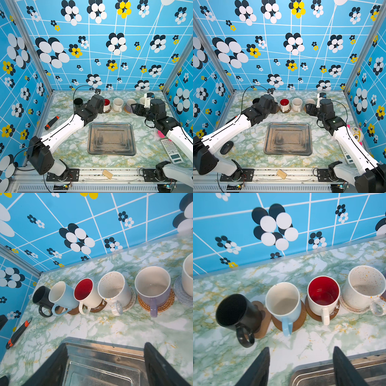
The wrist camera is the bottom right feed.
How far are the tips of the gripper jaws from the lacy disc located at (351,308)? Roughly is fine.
0.31 meters
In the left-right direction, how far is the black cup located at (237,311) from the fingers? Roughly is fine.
left: 0.19 meters
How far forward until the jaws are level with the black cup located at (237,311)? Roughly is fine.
0.22 meters
